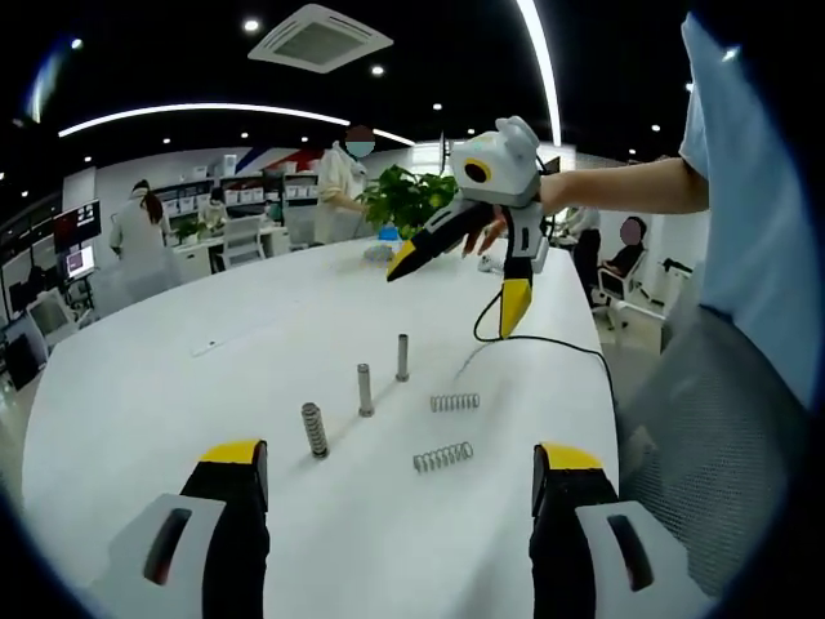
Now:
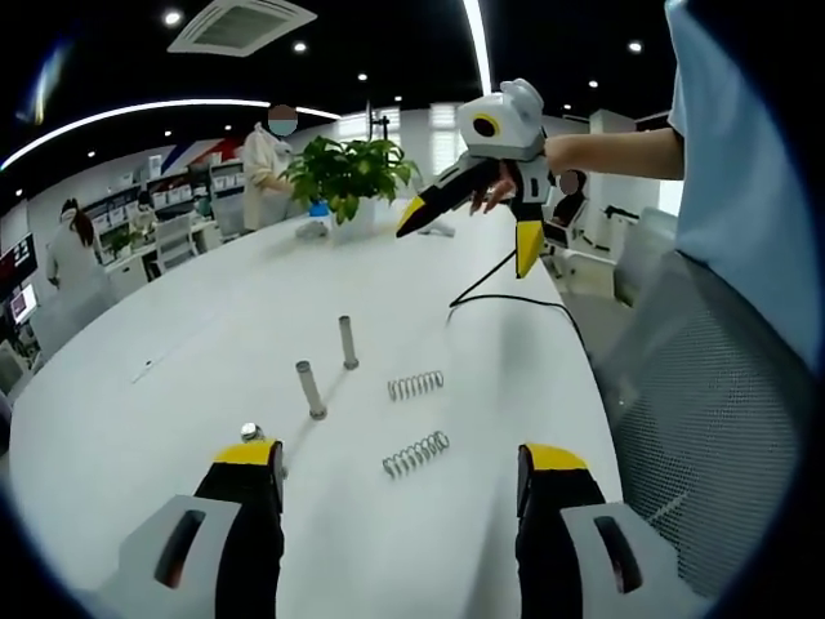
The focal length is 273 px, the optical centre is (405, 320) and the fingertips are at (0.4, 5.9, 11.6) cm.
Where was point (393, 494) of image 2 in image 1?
[419, 489]
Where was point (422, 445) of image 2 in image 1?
[449, 450]
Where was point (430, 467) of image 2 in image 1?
[453, 471]
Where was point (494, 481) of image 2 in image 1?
[509, 491]
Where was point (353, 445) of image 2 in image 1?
[392, 442]
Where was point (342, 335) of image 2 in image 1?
[399, 351]
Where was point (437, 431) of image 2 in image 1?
[465, 442]
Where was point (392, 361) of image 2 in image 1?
[438, 380]
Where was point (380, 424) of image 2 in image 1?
[418, 430]
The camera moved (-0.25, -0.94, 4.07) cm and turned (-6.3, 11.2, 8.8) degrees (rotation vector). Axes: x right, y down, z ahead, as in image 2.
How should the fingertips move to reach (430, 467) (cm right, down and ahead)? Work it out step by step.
In image 1: (453, 471)
Lens distortion: large, but it mostly cancels out here
Without the rotation = (453, 471) rotated by (6.3, -11.2, -8.8) degrees = (417, 427)
Disparity in y = 427 - 467 = -40 px
Pixels from centre = 427 - 320 = 107 px
Depth = (focal length * move down - pixels from centre * move ahead) / disparity = (273 * (-0.94) - 107 * 4.07) / (-40) = (-256.62 - 435.49) / (-40) = -692.11 / (-40) = 17.3 cm
Right of the camera ~ 1.7 cm
Down from the camera ~ 10.4 cm
Offset = (right, down, depth) - fingertips = (1.7, 10.4, 17.3) - (0.4, 5.9, 11.6) = (1.3, 4.5, 5.7) cm
Between the fingers? no
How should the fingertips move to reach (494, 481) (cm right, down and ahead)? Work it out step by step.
In image 1: (509, 491)
Lens distortion: too large to triangulate
Estimated depth ~ 16.5 cm
Right of the camera ~ 6.4 cm
Down from the camera ~ 11.6 cm
Offset = (right, down, depth) - fingertips = (6.4, 11.6, 16.5) - (0.4, 5.9, 11.6) = (6.0, 5.7, 4.9) cm
Between the fingers? no
